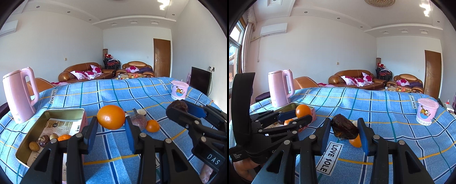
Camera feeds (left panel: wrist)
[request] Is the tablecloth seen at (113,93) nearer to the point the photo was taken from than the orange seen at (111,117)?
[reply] no
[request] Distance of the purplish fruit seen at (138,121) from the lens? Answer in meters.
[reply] 0.188 meters
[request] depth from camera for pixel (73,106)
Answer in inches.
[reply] 13.1 inches
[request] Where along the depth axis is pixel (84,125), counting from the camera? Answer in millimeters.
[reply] 195 millimeters
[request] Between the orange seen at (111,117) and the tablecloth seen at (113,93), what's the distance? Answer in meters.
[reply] 0.289 meters
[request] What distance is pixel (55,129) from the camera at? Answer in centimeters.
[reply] 21.1 centimeters
